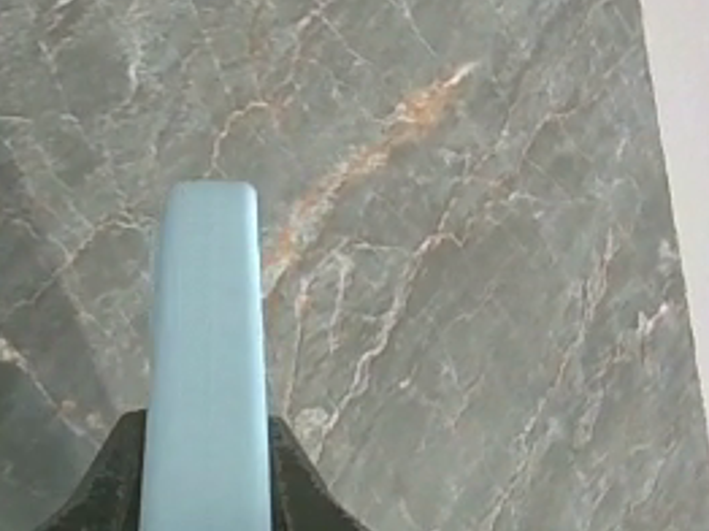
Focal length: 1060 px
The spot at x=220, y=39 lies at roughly 22.0cm from the camera.
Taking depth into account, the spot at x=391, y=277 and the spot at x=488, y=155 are 4.8cm apart.
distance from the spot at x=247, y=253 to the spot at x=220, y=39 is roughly 11.0cm
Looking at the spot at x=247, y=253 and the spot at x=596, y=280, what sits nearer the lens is the spot at x=247, y=253.
